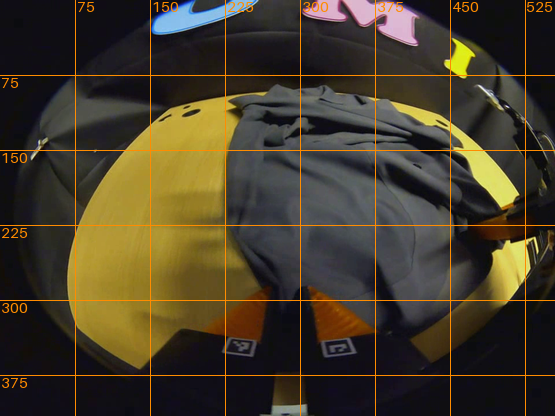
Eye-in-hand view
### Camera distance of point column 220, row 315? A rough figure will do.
12 cm.

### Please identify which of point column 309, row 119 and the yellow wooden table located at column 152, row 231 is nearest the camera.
The yellow wooden table located at column 152, row 231.

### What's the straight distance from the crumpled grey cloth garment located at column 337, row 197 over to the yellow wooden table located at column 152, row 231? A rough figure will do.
21 cm.

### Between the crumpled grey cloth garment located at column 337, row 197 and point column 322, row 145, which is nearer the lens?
The crumpled grey cloth garment located at column 337, row 197.

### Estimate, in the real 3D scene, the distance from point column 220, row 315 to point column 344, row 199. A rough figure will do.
17 cm.

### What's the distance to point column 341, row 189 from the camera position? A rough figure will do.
18 cm.

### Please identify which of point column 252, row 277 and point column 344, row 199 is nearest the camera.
Point column 252, row 277.

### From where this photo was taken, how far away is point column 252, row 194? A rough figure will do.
19 cm.

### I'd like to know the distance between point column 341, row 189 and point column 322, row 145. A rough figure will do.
8 cm.

